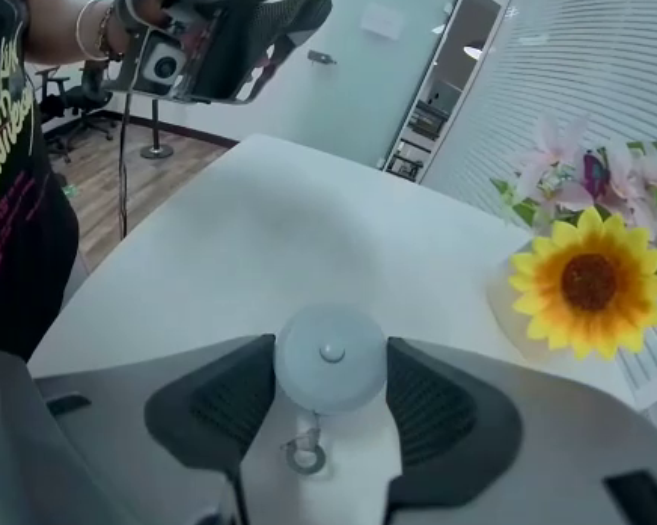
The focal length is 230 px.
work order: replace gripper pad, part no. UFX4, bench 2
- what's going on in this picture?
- a gripper with dark padded fingers is holding a small round pale object over a white table, with flowers off to one side and a person nearby.
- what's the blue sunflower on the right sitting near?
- the sunflower is actually yellow and orange, and it's next to some pink flowers.
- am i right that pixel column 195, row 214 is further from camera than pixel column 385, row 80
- No
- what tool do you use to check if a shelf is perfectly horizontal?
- a spirit level
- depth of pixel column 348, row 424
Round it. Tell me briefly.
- Close to 10 centimetres.
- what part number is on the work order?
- UFX4
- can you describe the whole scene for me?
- it looks like an office with a white table, seen from a gripper that has a round pale object with a small ring between its dark fingers. a sunflower and some pink flowers are on the right, and at the upper left someone in a black printed top is holding another device. behind them are office chairs, a wood-look floor and a wall with a striped glass panel.
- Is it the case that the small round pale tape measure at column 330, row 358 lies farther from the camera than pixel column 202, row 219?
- No
